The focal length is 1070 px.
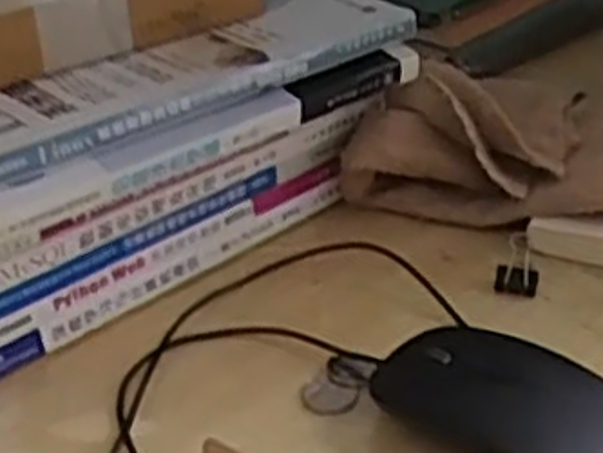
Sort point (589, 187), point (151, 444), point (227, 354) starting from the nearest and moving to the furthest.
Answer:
1. point (151, 444)
2. point (227, 354)
3. point (589, 187)

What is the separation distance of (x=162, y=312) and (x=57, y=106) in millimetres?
104

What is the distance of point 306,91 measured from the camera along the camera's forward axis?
47.6 centimetres

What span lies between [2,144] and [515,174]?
250 mm

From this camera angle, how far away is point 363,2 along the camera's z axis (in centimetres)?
52.1

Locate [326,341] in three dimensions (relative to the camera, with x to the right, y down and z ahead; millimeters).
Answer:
(11, 48, 455)

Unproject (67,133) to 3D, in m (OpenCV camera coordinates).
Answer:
(-0.087, -0.035, 0.409)

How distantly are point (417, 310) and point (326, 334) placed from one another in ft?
0.142

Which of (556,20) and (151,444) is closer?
(151,444)

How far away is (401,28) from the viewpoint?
1.668 ft

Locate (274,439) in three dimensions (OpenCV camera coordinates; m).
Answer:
(-0.010, 0.079, 0.411)

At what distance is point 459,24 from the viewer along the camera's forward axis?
66.8 centimetres

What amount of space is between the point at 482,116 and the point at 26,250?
22.7 centimetres

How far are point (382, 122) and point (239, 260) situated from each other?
0.325 feet

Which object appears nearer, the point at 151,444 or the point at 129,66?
the point at 151,444

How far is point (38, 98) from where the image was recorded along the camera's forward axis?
0.436 m

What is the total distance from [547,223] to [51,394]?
0.234m

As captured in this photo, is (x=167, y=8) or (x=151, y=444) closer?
(x=151, y=444)

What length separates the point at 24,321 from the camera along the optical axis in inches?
17.52

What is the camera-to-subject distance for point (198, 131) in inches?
17.41

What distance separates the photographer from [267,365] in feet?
1.469

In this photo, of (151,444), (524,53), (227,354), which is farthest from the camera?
(524,53)

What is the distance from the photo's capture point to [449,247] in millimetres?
515
